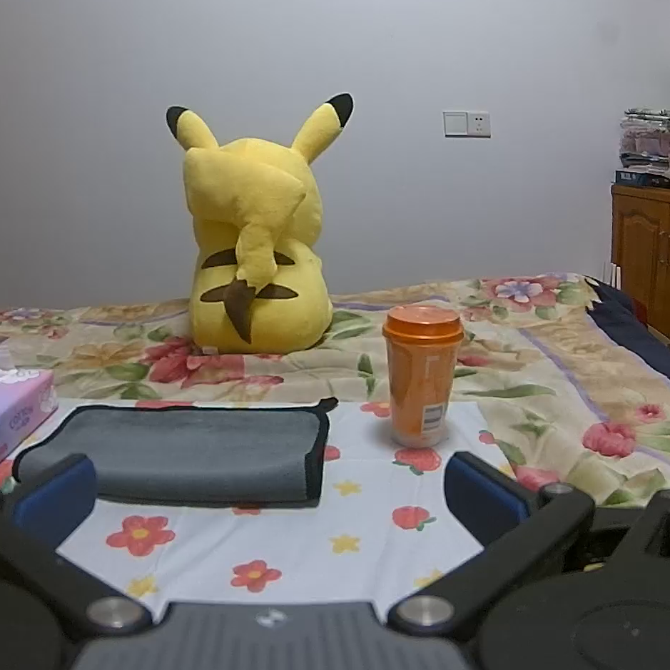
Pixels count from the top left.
**Assuming the orange cup and the yellow Pikachu plush were identical in real size, which would cover fewer pixels, the yellow Pikachu plush or the orange cup?
A. the yellow Pikachu plush B. the orange cup**
A

**Which word wrongly describes where the orange cup is relative to the yellow Pikachu plush, left or right?
A. right B. left**
B

**Using a camera frame where z increases straight out from the lens, is the z value of the yellow Pikachu plush smaller than that of the orange cup?
A. yes B. no**
B

**If we keep only the pixel columns to the left of the orange cup's center, is the yellow Pikachu plush's center kept?
A. no B. yes**
B

